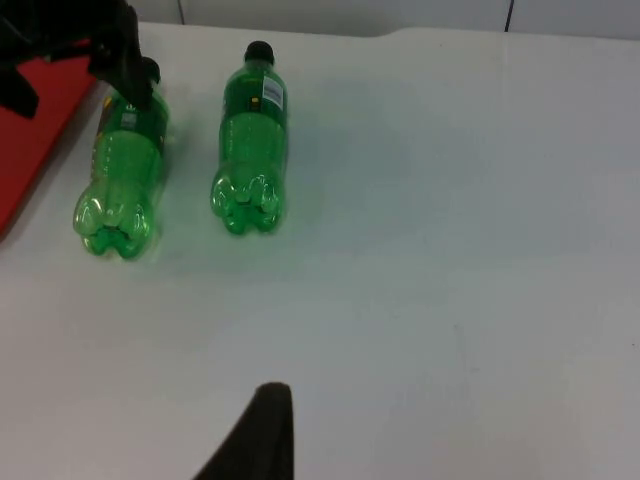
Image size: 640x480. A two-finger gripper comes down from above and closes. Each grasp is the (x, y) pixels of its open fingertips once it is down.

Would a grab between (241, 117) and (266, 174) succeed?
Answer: No

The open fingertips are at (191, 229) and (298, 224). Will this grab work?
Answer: No

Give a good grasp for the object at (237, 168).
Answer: [[209, 146], [297, 144]]

